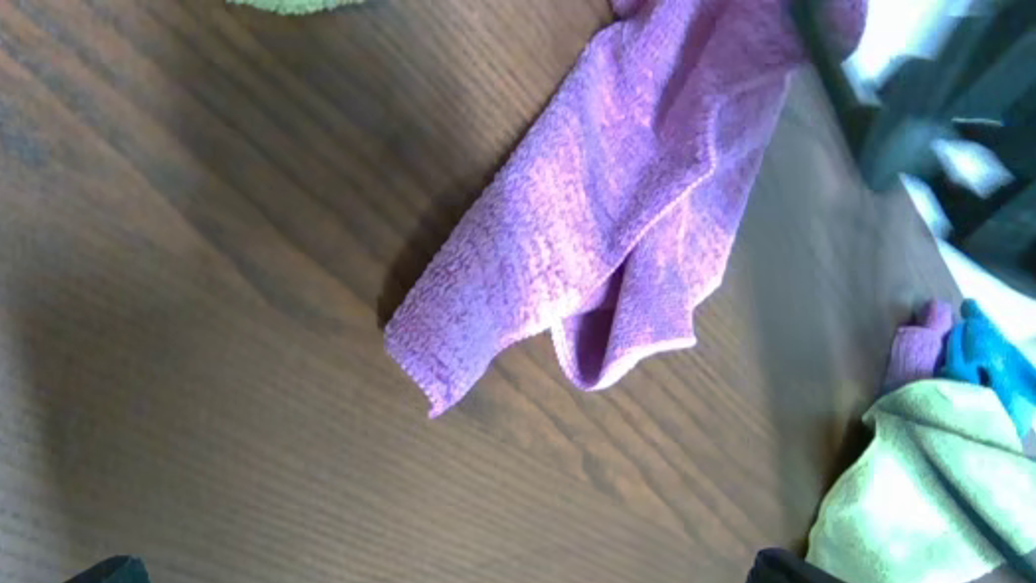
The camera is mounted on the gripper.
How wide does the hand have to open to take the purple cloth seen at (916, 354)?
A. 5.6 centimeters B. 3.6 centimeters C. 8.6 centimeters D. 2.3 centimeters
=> B
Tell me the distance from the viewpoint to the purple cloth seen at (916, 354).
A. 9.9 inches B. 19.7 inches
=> B
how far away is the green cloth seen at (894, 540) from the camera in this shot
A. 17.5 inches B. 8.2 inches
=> A
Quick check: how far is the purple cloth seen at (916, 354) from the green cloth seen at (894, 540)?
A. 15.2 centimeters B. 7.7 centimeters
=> A
